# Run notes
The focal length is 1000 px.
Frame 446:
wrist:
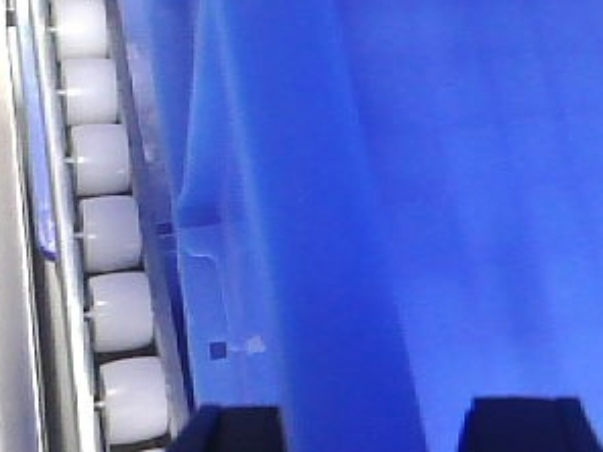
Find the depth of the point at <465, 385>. Roughly 28.3 centimetres
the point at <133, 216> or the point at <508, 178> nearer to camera The point at <508, 178>
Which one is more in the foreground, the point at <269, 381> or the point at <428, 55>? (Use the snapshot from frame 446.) The point at <269, 381>
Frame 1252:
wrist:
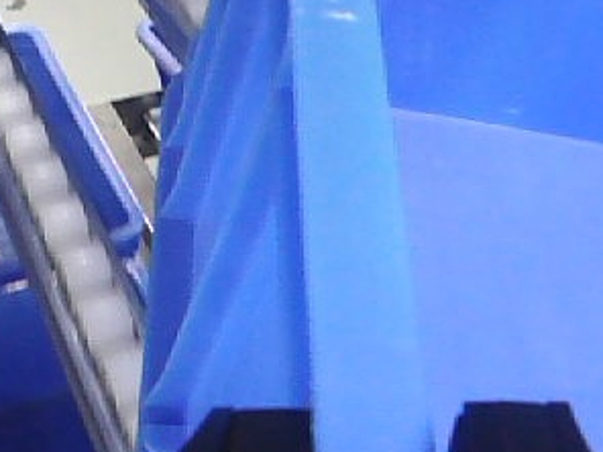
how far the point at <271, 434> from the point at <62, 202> Roughly 45.6 centimetres
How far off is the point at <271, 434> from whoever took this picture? Roughly 10.6 centimetres
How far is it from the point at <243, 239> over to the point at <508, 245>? Roughly 16.9 centimetres
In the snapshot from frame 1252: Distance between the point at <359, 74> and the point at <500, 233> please Roughly 20.6 centimetres
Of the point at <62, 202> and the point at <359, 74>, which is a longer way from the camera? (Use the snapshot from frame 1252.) The point at <62, 202>
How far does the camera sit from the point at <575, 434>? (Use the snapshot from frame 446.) Roughly 9.8 centimetres
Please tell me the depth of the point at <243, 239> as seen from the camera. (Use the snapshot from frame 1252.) Roughly 21.5 centimetres
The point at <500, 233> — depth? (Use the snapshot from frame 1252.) Roughly 36.2 centimetres
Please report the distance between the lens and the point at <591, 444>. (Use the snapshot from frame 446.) Roughly 9.7 centimetres
